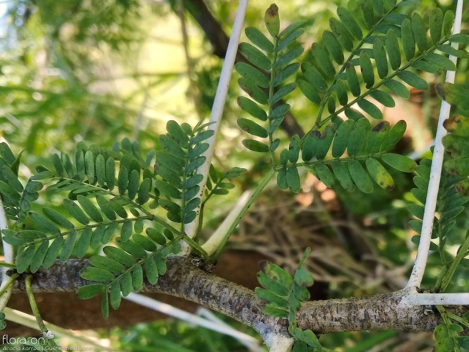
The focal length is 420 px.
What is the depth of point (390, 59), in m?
0.097
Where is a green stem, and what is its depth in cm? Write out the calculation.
Position in the image: (91, 225)
Edge pixels: (21, 245), (173, 227)
Apparent span = sqrt((173 - 21)^2 + (245 - 227)^2) = 153 px
Physical span: about 3.7 cm
Depth = focal length * physical span / apparent span = 420 * 3.7 / 153 = 10.2 cm
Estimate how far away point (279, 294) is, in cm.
8.1
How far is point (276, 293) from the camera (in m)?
0.081
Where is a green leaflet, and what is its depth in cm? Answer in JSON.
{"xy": [407, 39], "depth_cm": 9.6}
